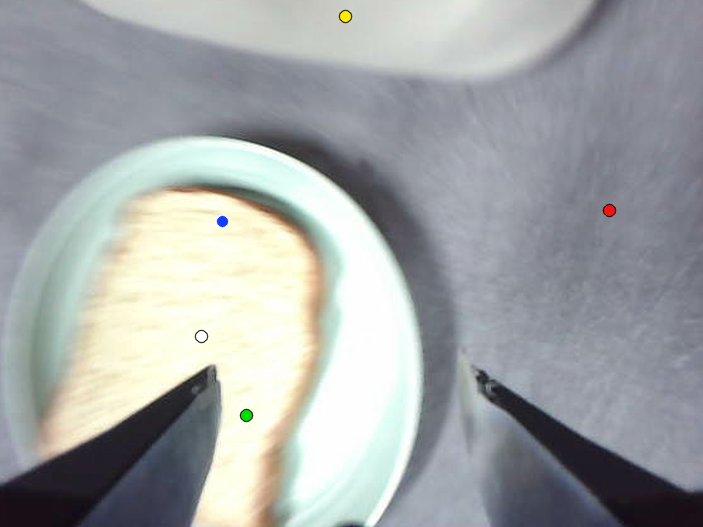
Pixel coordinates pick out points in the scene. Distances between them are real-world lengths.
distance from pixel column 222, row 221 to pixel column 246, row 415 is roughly 8.6 centimetres
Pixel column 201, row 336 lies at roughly 24.9 centimetres from the camera.
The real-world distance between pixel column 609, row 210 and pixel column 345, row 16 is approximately 12.3 centimetres.
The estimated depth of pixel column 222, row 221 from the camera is 25.2 centimetres.
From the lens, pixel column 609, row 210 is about 22.2 centimetres away.
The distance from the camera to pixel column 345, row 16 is 19.4 centimetres.
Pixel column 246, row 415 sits 24.0 centimetres from the camera.
